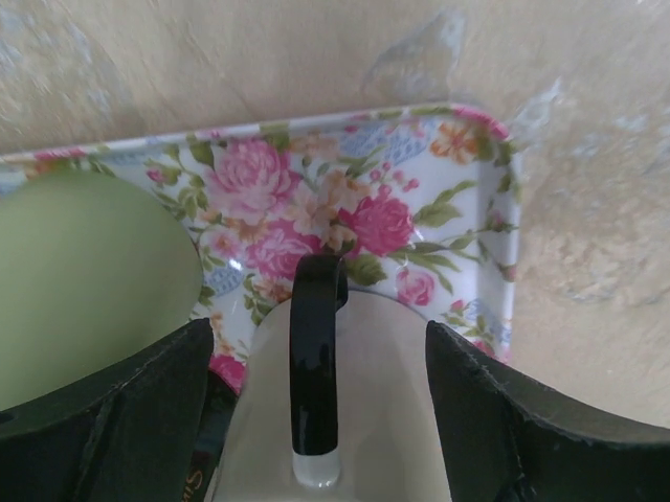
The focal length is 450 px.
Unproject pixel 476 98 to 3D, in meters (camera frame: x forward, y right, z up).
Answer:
(0.136, 0.043, 0.046)

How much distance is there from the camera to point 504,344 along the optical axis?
0.571ft

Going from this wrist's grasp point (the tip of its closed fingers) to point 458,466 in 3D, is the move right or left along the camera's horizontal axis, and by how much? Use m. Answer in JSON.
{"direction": "right", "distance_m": 0.035}

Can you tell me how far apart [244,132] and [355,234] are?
2.24 inches

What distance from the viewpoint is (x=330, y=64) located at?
0.136 metres

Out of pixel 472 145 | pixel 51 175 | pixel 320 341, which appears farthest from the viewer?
pixel 51 175

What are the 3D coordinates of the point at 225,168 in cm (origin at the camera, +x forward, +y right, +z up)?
(15.9, -3.8, 2.9)

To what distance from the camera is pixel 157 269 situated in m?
0.161

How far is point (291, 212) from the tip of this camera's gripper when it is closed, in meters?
0.045

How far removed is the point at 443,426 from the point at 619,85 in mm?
110

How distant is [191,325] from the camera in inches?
5.21

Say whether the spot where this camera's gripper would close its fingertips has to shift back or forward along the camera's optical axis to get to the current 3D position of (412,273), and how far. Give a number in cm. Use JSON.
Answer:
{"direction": "forward", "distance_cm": 2.9}

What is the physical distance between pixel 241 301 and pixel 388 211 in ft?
0.259

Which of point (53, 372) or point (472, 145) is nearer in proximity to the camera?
point (53, 372)

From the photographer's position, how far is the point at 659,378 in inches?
7.90

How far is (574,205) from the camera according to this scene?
0.506ft

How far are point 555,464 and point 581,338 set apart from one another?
6.03 inches

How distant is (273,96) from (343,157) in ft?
0.097

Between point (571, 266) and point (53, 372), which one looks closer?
point (53, 372)

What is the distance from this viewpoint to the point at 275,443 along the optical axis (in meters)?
0.132

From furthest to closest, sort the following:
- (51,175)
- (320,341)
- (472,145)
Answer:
(51,175) → (472,145) → (320,341)

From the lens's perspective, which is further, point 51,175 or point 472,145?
point 51,175

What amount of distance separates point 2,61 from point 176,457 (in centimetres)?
13.8

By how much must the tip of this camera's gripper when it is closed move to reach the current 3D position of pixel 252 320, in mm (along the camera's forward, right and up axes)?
(56, -32, -6)

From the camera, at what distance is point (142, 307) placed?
0.152 metres

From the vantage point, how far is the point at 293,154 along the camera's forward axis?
0.500 ft

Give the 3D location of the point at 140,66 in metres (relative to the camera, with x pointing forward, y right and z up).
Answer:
(0.143, -0.062, 0.059)
